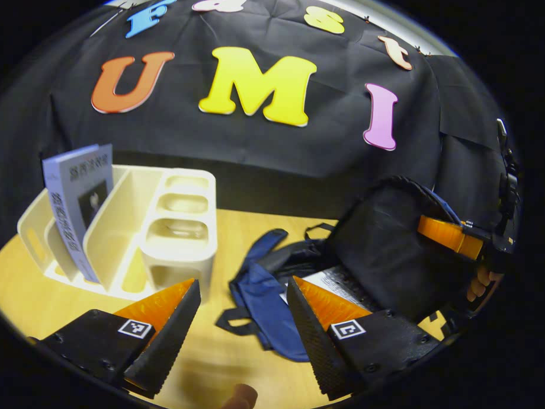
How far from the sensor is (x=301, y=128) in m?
0.552

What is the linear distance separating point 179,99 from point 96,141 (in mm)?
339

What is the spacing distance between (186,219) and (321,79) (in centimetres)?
63.1

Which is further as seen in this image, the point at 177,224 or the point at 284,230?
the point at 284,230

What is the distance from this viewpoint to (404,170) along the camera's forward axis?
1.934ft

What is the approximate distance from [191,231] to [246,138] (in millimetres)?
389

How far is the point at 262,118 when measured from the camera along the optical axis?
0.513 metres

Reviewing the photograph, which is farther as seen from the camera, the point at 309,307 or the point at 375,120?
the point at 375,120

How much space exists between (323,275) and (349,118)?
0.563 metres

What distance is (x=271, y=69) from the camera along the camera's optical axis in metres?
0.441

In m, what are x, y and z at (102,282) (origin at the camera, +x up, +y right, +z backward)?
(-0.150, -0.273, -0.185)

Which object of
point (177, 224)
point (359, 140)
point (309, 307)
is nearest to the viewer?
point (309, 307)

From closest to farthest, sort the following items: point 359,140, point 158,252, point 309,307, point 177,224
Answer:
point 309,307 → point 158,252 → point 177,224 → point 359,140

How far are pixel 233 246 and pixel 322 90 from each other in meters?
0.615

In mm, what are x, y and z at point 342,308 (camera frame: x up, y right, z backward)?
(-70, 45, -92)

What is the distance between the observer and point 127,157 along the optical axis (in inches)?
17.61

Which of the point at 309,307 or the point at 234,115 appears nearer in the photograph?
the point at 309,307

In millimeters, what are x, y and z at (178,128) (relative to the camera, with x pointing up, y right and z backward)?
(262, -274, -467)

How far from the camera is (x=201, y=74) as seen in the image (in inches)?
16.29

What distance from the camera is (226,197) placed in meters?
0.588

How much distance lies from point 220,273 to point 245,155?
1.263 ft

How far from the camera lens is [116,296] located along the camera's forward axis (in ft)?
0.635

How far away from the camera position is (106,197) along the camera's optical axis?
24.8 centimetres
